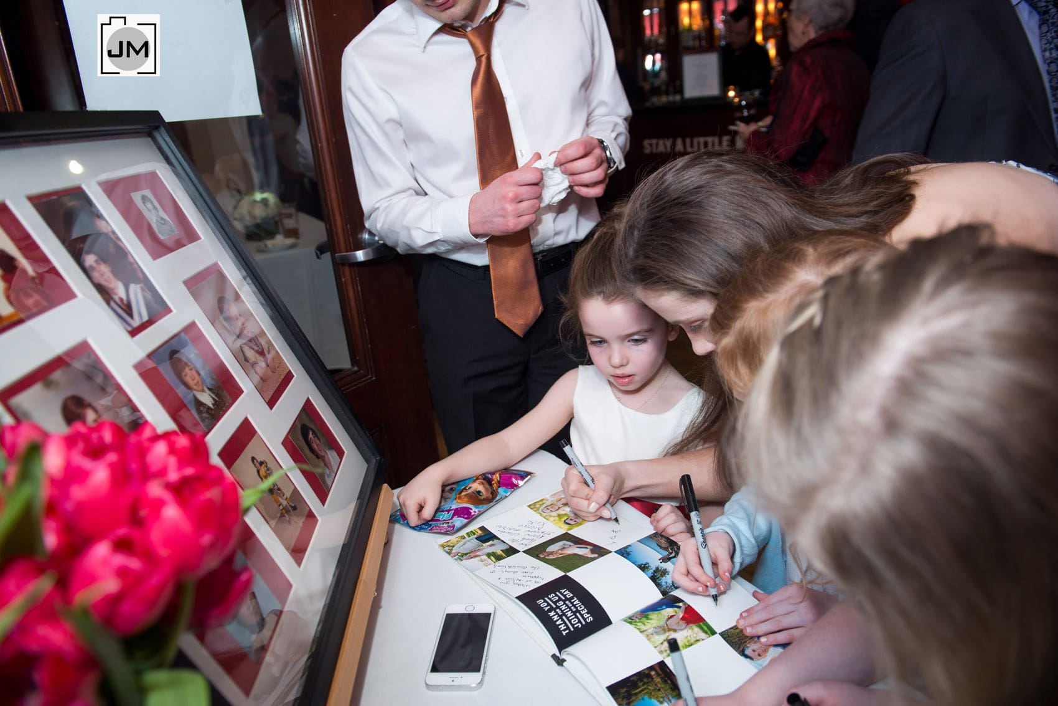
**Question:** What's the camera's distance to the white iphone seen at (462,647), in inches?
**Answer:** About 38.3 in

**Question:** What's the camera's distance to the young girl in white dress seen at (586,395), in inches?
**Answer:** About 62.3 in

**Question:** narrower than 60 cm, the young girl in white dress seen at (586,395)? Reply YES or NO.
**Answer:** YES

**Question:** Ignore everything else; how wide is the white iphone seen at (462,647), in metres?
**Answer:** About 0.052 m

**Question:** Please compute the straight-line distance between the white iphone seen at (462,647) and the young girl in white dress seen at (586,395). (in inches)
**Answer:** About 26.5 in

